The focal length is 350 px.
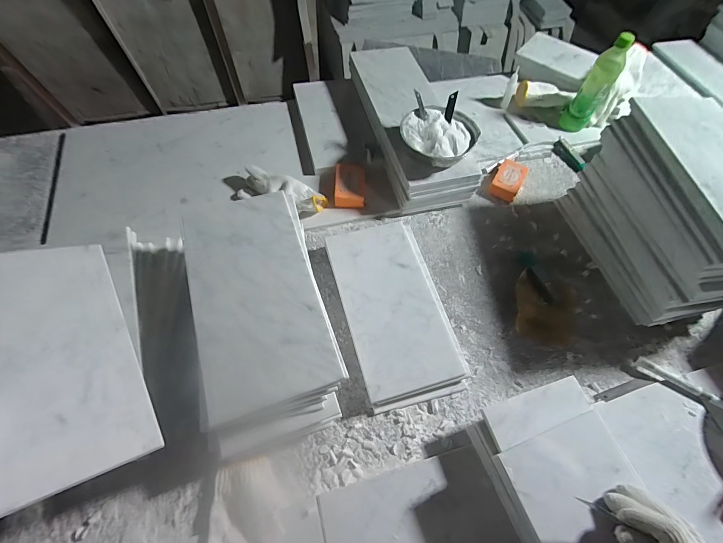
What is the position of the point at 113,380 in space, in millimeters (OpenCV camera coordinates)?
(-281, 124, 411)

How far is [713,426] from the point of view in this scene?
513mm

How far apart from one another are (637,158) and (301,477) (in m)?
0.728

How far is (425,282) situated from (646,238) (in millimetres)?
371

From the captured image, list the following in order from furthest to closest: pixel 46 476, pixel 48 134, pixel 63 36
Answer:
pixel 63 36 > pixel 48 134 > pixel 46 476

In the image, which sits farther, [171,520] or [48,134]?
[48,134]

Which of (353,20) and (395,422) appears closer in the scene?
(395,422)

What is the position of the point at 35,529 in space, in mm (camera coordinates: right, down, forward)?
(-410, 327, 456)

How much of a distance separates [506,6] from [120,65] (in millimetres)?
1981

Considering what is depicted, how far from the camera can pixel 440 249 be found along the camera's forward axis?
687mm

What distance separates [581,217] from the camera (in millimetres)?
699

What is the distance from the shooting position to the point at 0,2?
1.418 m

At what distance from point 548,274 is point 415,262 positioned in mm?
259

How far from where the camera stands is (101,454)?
0.364 m

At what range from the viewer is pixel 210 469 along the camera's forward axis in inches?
18.90

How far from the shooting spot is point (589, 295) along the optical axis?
0.635 metres

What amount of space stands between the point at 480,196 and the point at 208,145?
635mm

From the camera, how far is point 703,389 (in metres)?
0.529

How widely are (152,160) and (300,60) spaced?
1225mm

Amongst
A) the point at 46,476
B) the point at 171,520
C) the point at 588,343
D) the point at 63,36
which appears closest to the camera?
the point at 46,476

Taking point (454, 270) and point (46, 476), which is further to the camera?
point (454, 270)

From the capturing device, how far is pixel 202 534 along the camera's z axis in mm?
448

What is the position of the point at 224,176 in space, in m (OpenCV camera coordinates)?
(-0.297, -0.205, 0.787)
